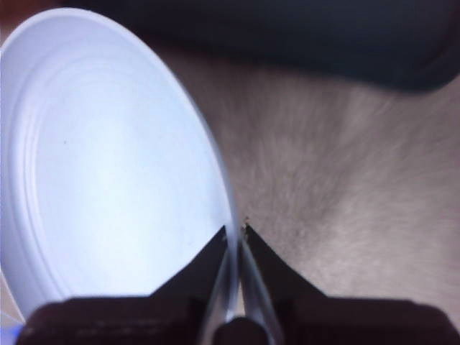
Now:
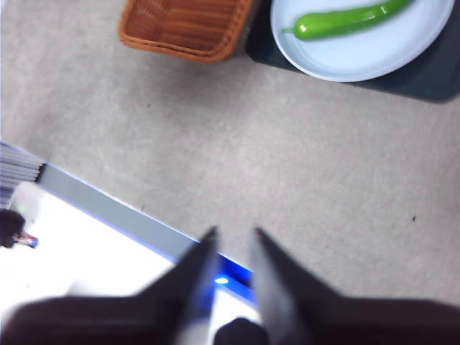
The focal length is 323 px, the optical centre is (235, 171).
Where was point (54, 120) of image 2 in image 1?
out of view
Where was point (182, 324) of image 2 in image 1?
on the gripper
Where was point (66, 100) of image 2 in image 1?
out of view
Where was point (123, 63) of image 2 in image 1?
out of view
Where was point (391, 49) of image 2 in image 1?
out of view
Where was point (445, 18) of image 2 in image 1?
out of view
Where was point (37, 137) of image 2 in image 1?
out of view
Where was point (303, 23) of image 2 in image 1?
out of view
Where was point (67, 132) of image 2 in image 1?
out of view
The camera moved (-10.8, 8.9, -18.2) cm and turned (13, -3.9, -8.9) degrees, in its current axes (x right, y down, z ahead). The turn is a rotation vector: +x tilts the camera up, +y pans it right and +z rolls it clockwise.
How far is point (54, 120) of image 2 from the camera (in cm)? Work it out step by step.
In image 1: out of view, so can't triangulate
Depth by eye ≈ 56.8 cm
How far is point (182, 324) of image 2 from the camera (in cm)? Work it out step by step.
In image 1: it moves with the camera, so can't triangulate
Depth by eye ≈ 6.9 cm
